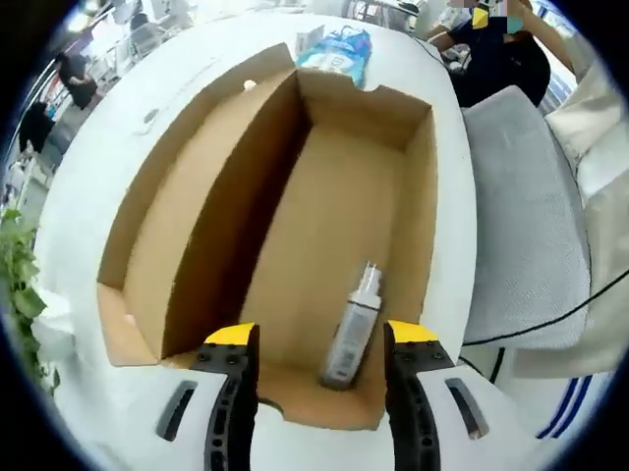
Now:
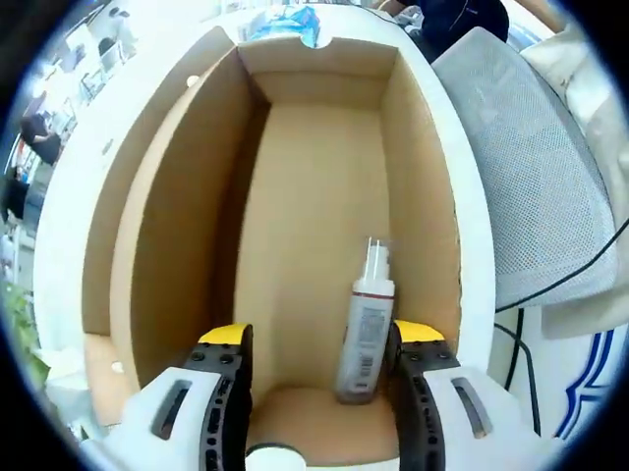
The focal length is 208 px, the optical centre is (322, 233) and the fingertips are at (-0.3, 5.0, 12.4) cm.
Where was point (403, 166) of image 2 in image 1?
[409, 208]
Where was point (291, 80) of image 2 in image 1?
[335, 108]
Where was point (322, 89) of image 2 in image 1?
[360, 124]
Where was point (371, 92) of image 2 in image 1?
[400, 134]
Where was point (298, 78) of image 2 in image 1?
[341, 106]
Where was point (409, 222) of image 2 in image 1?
[402, 254]
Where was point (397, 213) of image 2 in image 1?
[395, 245]
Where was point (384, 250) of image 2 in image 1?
[378, 272]
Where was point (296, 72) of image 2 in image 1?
[341, 102]
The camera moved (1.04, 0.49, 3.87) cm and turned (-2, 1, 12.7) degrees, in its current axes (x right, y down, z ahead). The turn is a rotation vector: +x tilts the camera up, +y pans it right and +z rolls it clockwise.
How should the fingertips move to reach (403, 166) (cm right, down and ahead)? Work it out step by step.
Match in image 1: (409, 208)
Lens distortion: too large to triangulate
Depth ≈ 14.5 cm
Right of the camera ≈ 6.2 cm
Down from the camera ≈ -5.2 cm
From the fingertips = (right, down, depth) - fingertips = (6.2, -5.2, 14.5) - (-0.3, 5.0, 12.4) = (6.5, -10.2, 2.1) cm
Between the fingers? no
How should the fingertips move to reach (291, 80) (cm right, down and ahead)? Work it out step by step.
Match in image 1: (335, 108)
Lens distortion: too large to triangulate
Depth ≈ 17.0 cm
Right of the camera ≈ -3.2 cm
Down from the camera ≈ -15.8 cm
From the fingertips = (right, down, depth) - fingertips = (-3.2, -15.8, 17.0) - (-0.3, 5.0, 12.4) = (-2.9, -20.8, 4.6) cm
Between the fingers? no
